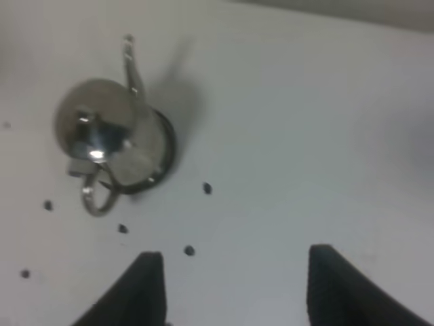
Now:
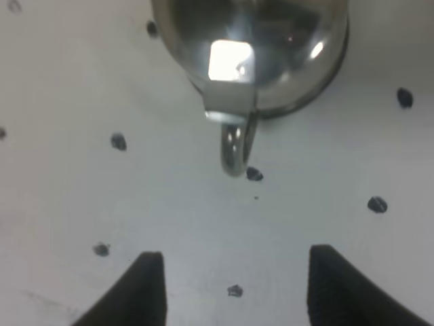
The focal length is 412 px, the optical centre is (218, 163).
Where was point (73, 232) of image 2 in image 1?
[9, 259]
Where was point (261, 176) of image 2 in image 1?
[127, 230]
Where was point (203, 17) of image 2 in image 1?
[77, 131]
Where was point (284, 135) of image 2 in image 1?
[143, 206]
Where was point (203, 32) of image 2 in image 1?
[76, 137]
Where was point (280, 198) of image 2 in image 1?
[135, 244]
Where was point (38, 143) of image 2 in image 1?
[3, 203]
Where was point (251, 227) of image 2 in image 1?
[116, 262]
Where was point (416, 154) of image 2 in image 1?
[212, 222]
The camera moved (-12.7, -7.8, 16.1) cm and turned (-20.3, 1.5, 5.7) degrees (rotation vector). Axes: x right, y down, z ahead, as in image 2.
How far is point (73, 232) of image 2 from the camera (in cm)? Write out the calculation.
In image 1: (9, 259)
Lens distortion: small
With the camera's turn undone = (9, 259) rotated by (20.3, -1.5, -5.7) degrees = (4, 132)
Parallax in y = 132 - 232 = -100 px
Pixels from centre = 132 - 163 = -31 px
Depth = (focal length * move down - pixels from centre * move ahead) / parallax = (412 * (-7.8) - (-31) * 16.1) / (-100) = (-3213.6 - (-499.1)) / (-100) = -2714.5 / (-100) = 27.1 cm
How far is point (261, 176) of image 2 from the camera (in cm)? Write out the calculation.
In image 1: (127, 230)
Lens distortion: small
With the camera's turn undone = (127, 230) rotated by (20.3, -1.5, -5.7) degrees = (115, 92)
Parallax in x = 115 - 261 = -146 px
Pixels from centre = 115 - 218 = -103 px
Depth = (focal length * move right - pixels from centre * move ahead) / parallax = (412 * (-12.7) - (-103) * 16.1) / (-146) = (-5232.4 - (-1658.3)) / (-146) = -3574.1 / (-146) = 24.5 cm
